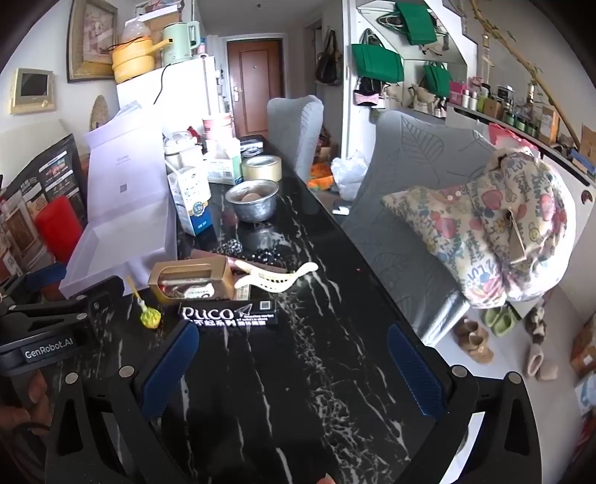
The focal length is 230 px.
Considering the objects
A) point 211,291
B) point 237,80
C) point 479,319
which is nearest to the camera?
point 211,291

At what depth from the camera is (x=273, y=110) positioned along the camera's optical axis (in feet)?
2.735

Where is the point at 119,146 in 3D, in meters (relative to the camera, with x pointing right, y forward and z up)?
(-0.440, 0.412, 0.275)

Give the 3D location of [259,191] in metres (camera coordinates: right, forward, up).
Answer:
(-0.067, 0.442, 0.126)

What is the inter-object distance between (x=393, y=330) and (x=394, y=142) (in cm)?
50.3

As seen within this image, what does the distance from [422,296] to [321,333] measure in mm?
251

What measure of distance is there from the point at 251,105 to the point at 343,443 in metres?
4.131

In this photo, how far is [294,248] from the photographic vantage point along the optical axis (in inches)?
14.36

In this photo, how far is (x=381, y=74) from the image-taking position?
4.242ft

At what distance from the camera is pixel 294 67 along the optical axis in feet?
8.349

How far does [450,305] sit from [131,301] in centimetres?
52.7

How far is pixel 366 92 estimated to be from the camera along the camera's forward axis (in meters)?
1.489

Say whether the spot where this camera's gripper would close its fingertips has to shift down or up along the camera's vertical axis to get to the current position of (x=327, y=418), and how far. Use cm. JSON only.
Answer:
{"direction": "down", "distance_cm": 11.9}

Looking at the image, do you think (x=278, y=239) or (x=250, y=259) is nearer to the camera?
(x=250, y=259)

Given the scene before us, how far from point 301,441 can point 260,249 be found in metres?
0.280

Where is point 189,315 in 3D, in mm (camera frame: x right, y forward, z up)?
(-121, 242, -72)

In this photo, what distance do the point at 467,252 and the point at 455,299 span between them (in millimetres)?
109

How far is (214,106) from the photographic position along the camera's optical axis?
2.977 ft

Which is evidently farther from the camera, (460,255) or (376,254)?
(376,254)

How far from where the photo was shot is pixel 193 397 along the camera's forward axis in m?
0.190

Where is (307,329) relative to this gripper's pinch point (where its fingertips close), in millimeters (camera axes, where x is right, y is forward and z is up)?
(16, 126, -50)

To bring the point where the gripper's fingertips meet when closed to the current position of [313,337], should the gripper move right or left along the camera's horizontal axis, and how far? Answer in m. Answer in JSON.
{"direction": "right", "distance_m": 0.022}

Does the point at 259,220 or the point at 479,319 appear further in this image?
the point at 479,319

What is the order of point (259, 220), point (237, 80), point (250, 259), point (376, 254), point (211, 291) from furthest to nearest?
point (237, 80)
point (376, 254)
point (259, 220)
point (250, 259)
point (211, 291)

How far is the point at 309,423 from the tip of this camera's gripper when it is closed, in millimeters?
131

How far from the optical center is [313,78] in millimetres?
2424

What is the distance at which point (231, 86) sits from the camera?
288.4 centimetres
